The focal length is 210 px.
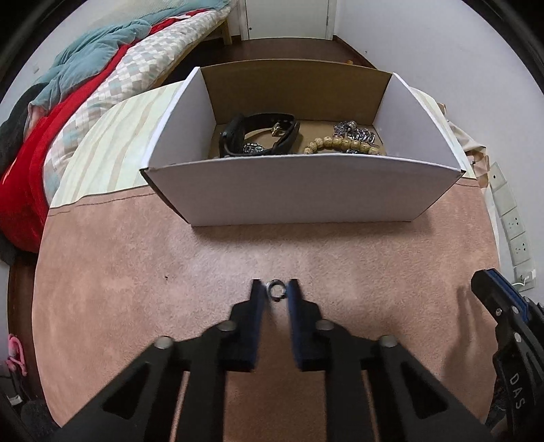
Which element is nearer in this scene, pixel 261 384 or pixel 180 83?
pixel 261 384

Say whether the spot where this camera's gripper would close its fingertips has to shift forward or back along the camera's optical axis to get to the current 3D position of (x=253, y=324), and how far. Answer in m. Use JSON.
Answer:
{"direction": "back", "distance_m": 0.046}

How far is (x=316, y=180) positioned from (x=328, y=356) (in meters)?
0.079

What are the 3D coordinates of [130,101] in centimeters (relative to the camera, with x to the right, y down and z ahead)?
(-24.9, -22.5, 24.7)

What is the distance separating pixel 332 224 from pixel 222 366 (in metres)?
0.118

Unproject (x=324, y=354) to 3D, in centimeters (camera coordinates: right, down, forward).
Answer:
(2.0, 4.8, 6.9)

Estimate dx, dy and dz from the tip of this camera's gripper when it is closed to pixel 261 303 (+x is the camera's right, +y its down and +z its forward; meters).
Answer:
(-0.006, 0.003, -0.025)

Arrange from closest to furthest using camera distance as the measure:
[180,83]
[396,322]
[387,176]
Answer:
[387,176], [396,322], [180,83]

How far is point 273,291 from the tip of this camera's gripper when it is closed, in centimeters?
0.4

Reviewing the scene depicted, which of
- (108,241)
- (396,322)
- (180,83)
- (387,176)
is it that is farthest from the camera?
(180,83)

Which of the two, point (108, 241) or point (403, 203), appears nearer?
point (403, 203)

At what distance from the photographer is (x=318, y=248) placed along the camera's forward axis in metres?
0.142

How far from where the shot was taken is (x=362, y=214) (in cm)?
13.6

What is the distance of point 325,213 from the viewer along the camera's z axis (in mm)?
134

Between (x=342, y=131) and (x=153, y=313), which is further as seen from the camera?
(x=342, y=131)

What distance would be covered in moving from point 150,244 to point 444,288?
243 millimetres

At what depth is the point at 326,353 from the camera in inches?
2.70

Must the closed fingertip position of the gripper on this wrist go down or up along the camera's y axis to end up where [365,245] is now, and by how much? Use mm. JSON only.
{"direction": "up", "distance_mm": 24}

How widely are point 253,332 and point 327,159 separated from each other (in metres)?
0.080

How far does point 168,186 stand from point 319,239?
0.103 meters

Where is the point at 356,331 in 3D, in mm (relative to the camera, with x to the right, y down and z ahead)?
(54, 66, 118)

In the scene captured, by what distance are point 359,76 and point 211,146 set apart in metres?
0.154

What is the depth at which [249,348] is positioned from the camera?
0.071 meters

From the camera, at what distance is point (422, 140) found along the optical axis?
0.116 m

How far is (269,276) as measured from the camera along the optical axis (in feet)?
0.444

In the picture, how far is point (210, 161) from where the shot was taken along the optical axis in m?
0.083

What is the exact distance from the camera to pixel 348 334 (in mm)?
73
